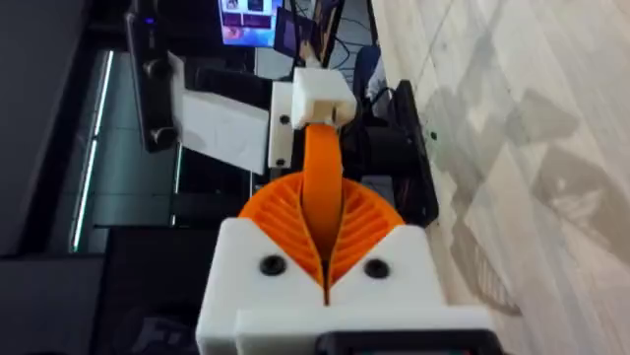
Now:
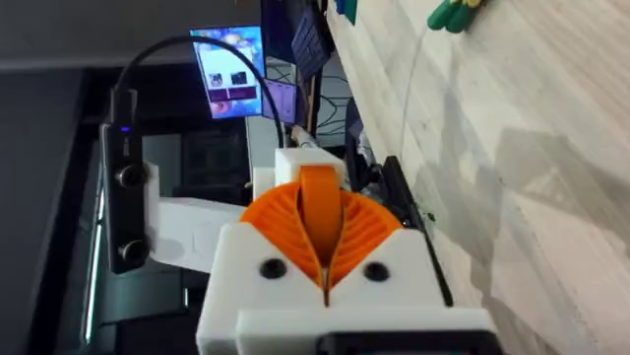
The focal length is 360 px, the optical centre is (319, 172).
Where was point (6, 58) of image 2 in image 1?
out of view
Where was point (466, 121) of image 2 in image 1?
[487, 37]
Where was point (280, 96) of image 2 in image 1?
[294, 30]
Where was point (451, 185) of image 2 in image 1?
[460, 103]
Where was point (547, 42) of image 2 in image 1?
out of view
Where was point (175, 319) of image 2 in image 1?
[166, 231]
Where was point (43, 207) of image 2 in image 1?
[42, 109]
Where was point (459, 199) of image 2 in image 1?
[465, 115]
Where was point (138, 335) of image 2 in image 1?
[130, 238]
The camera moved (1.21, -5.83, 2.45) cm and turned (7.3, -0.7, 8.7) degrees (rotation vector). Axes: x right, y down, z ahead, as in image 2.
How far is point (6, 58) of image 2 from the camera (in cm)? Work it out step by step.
In image 1: out of view, so can't triangulate
Depth ≈ 246.5 cm
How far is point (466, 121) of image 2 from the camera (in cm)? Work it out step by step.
In image 1: (487, 37)
Lens distortion: small
With the camera's turn undone = (487, 37) rotated by (-7.3, 0.7, -8.7) degrees = (467, 64)
Shift in y = 64 - 121 = -57 px
Pixels from centre = 64 - 172 = -108 px
Depth = (focal length × move down - pixels from centre × move ahead) / shift = (360 × (-5.83) - (-108) × 2.45) / (-57) = (-2098.8 - (-264.6)) / (-57) = -1834.2 / (-57) = 32.2 cm
